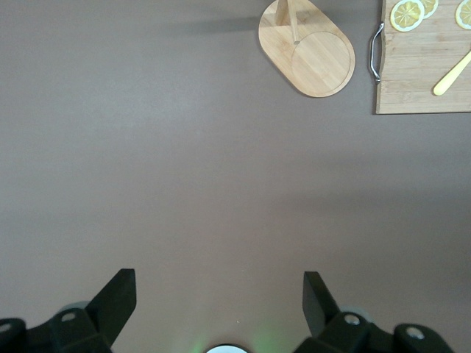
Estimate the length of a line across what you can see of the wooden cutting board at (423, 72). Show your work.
Physical size: about 17.6 cm
Edges: (423, 20), (423, 112)
Size in the image = 112 - 20 = 92 px
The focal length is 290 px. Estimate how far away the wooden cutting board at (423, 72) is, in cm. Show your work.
Distance = focal length * physical size / size in the image = 290 * 17.6 / 92 = 55.5 cm
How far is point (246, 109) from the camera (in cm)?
60.3
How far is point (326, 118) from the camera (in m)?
0.602
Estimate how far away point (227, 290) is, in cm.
67.9
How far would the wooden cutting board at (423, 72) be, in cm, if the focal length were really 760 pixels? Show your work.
Distance = focal length * physical size / size in the image = 760 * 17.6 / 92 = 145.4 cm
